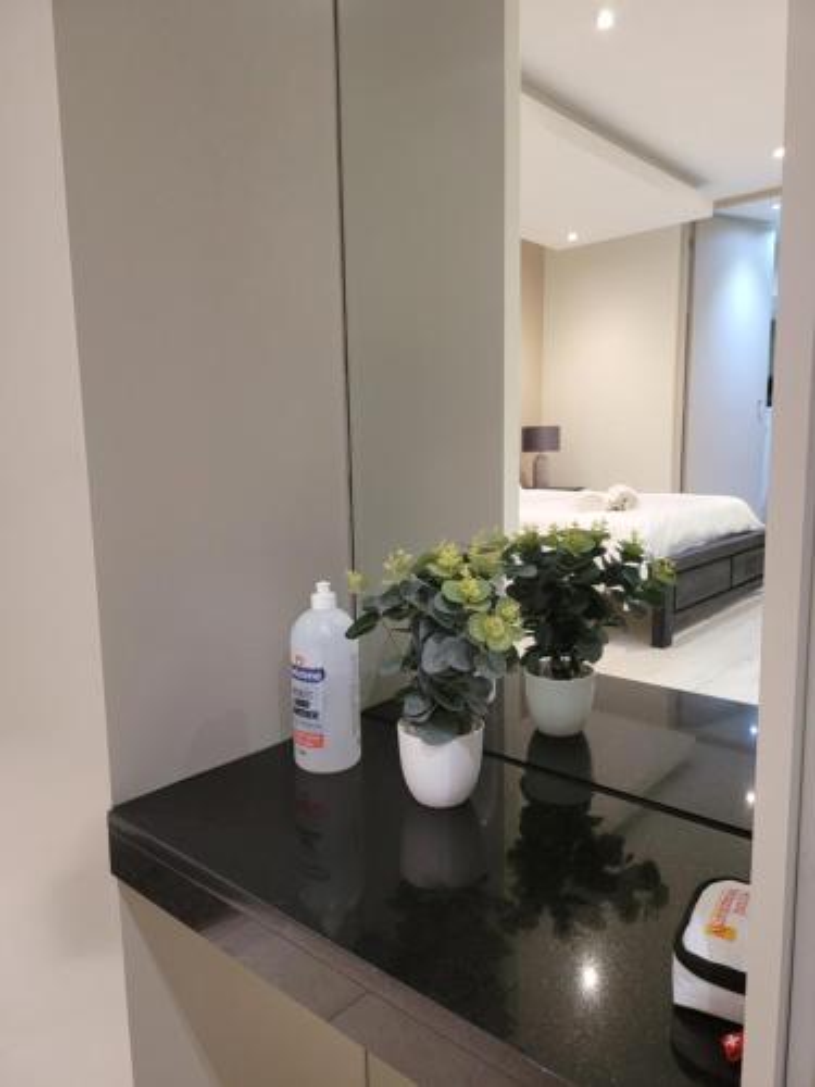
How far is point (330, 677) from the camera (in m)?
0.957
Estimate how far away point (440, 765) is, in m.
0.876
